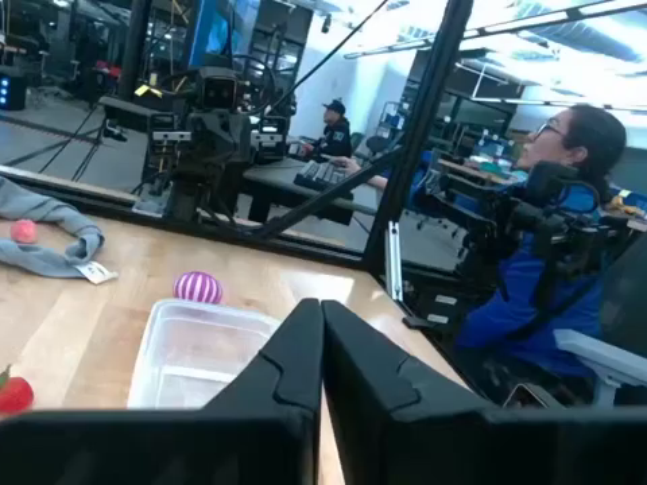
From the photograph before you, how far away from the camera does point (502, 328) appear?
886 mm

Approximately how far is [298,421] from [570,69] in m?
5.191

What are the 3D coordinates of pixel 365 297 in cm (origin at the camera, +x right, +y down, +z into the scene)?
(6.6, 8.8, 70.9)

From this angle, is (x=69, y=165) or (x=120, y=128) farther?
(x=69, y=165)

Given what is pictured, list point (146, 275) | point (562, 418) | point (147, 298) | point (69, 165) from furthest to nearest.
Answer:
point (69, 165) > point (146, 275) > point (147, 298) > point (562, 418)

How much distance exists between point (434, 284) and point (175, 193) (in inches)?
20.65

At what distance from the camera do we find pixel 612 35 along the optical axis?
4.066 meters

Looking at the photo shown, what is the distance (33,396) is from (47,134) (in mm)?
4977

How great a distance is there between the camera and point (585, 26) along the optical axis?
4102mm

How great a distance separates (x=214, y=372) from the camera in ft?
1.305

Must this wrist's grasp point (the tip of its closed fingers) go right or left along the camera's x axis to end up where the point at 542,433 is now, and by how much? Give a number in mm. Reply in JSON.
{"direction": "right", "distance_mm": 18}

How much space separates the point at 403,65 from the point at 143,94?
339.9 centimetres

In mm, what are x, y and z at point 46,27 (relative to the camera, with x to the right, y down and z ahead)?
(-2863, -2227, 4238)

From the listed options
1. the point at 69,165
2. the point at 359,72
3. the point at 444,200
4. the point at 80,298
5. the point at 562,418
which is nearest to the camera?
the point at 562,418

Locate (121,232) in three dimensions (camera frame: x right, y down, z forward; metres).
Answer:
(-0.311, -0.016, 0.645)

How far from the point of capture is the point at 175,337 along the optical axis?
0.404m

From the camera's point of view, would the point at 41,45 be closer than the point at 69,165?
No

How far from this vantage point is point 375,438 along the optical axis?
2.59 inches

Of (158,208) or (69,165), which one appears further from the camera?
(69,165)

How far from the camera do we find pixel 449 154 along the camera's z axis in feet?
15.227

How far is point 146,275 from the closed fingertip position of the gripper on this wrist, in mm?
488

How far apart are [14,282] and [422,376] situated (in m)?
0.496

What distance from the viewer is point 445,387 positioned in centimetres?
6.5

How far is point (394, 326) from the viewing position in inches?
24.91

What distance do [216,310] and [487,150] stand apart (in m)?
4.698

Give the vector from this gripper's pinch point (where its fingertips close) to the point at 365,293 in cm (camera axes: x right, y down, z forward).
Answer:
(6.8, 6.4, 62.0)

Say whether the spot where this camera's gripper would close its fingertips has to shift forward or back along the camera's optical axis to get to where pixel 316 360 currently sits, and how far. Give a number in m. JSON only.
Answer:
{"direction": "back", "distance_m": 0.037}
